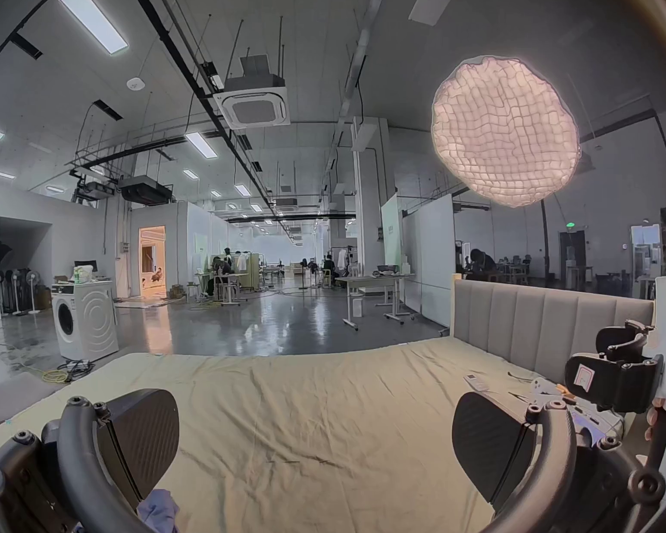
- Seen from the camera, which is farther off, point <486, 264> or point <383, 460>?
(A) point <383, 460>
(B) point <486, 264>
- B
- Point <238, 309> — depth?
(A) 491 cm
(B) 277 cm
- A
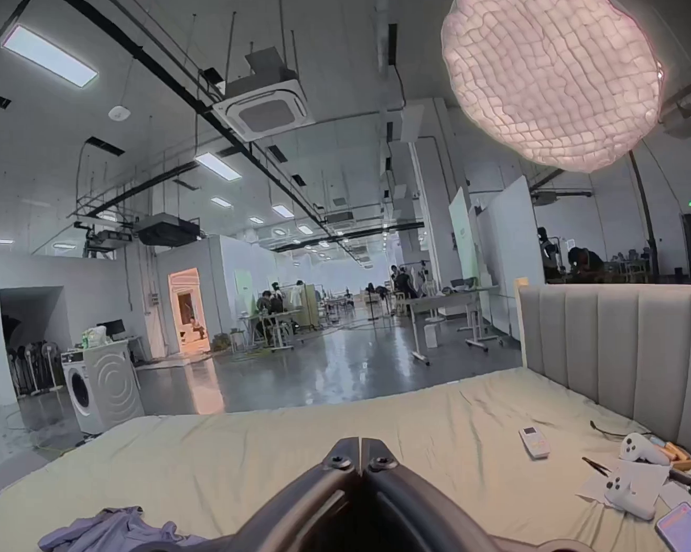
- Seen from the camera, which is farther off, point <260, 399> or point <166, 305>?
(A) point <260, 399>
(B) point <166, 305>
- B
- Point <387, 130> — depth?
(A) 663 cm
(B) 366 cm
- A
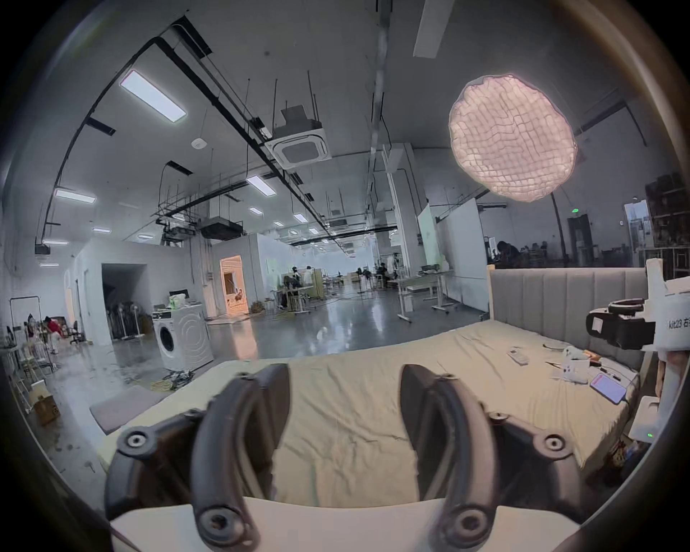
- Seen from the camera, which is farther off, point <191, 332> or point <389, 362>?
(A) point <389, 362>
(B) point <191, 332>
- B
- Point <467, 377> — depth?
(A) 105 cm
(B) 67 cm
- B
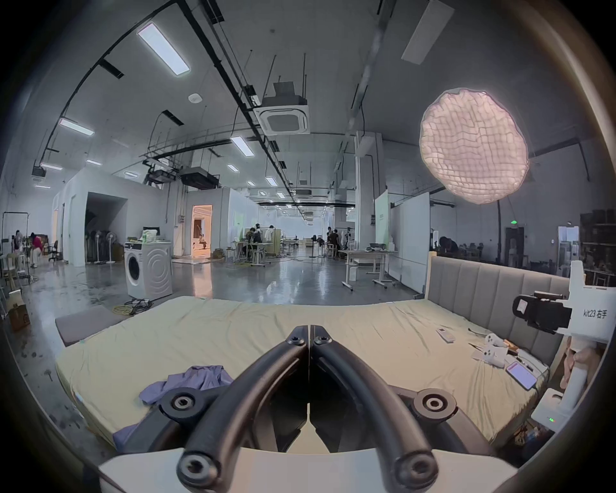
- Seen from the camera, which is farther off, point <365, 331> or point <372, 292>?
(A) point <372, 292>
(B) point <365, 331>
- A
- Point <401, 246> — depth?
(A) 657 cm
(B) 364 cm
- B
